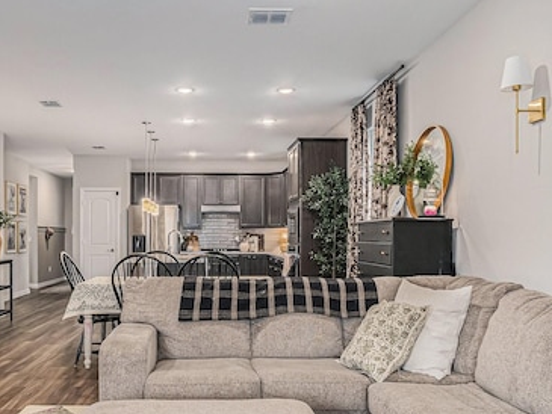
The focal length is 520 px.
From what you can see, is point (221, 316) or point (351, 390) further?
point (221, 316)

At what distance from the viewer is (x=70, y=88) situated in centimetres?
529

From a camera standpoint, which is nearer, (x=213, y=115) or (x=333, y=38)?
(x=333, y=38)

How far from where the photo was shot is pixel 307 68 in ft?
16.2

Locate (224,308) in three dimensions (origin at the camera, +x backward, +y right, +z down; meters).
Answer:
(-3.33, -0.34, 0.66)

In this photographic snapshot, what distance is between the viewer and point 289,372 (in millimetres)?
2801

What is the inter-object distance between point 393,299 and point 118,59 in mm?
3045

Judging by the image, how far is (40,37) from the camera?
389 centimetres

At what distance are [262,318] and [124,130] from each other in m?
4.99

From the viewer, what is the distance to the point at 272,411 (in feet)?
7.15

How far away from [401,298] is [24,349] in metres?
4.00

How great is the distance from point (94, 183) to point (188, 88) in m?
5.04

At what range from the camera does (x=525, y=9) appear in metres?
3.19

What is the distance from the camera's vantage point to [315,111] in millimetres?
6648

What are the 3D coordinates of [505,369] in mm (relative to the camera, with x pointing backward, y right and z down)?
(-2467, 1028, 738)

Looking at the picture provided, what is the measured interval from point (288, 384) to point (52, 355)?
3194 millimetres

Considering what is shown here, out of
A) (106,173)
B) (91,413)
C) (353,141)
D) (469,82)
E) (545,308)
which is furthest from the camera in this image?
(106,173)

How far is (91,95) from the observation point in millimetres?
5613

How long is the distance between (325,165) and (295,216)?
2.68 feet

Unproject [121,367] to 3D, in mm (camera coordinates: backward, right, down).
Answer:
(-2659, -820, 855)

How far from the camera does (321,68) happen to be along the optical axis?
4967 millimetres

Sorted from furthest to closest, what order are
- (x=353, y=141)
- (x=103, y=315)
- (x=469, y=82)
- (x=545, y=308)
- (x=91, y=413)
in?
(x=353, y=141) → (x=103, y=315) → (x=469, y=82) → (x=545, y=308) → (x=91, y=413)

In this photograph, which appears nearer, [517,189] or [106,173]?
[517,189]
